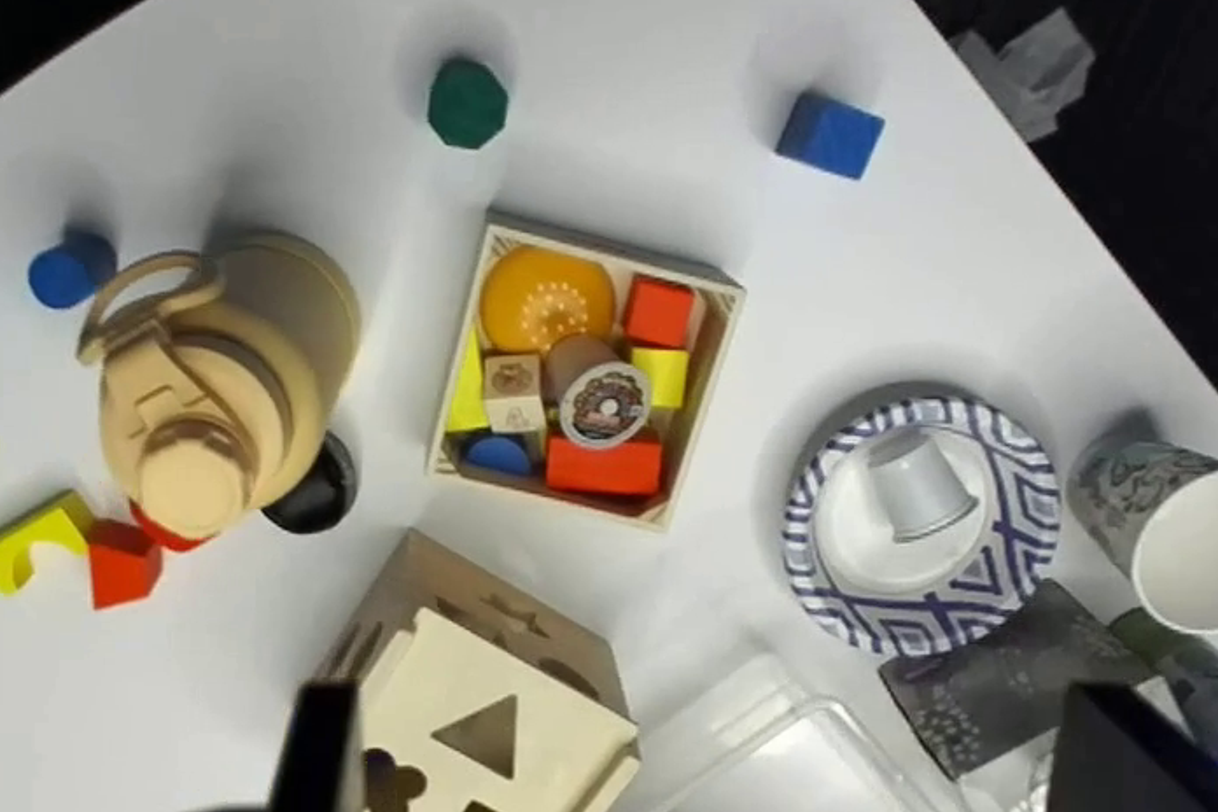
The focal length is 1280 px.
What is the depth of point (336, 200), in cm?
67.2
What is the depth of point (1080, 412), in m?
0.716
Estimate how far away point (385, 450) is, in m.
0.726
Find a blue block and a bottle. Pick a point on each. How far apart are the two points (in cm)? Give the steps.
Blue block: pixel (828, 139), depth ≈ 60.7 cm
Bottle: pixel (221, 354), depth ≈ 46.6 cm
Difference across the image ≈ 29.0 cm
Depth difference = 60.7 − 46.6 = 14.1 cm
Distance = √(difference across the image² + depth difference²) = √(29.0² + 14.1²) = 32.2 cm
